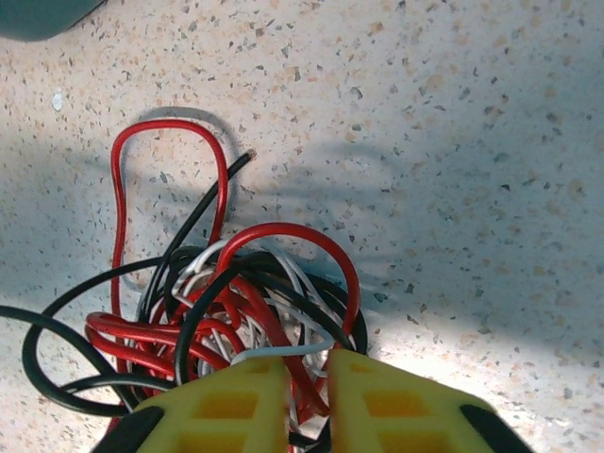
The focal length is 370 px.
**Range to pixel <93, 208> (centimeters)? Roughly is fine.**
It's about 17 cm away.

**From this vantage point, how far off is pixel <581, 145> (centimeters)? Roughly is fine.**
It's about 9 cm away.

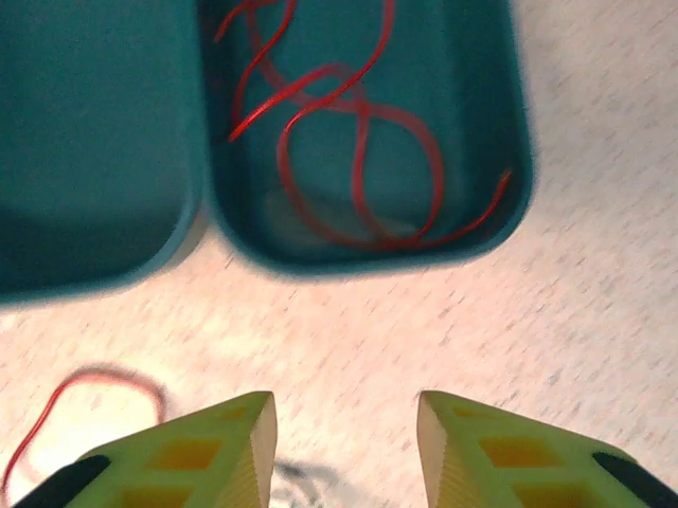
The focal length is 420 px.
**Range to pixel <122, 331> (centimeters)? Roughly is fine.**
It's about 25 cm away.

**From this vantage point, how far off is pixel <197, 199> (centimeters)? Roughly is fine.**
It's about 19 cm away.

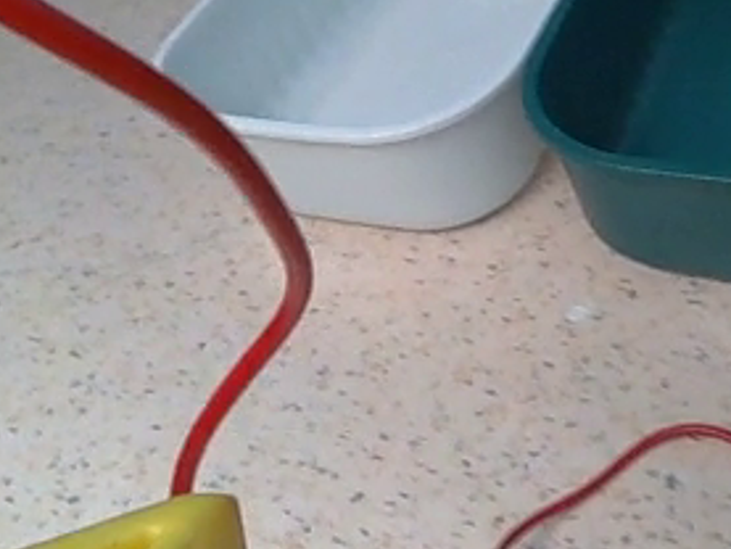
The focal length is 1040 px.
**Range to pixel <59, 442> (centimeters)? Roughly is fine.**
It's about 39 cm away.

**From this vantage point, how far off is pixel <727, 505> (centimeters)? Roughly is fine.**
It's about 29 cm away.

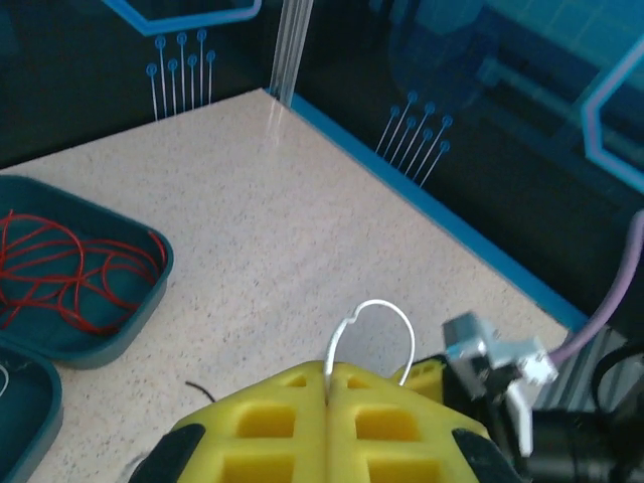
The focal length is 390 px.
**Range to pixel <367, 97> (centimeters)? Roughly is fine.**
It's about 72 cm away.

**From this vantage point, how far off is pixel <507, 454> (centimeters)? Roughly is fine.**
It's about 24 cm away.

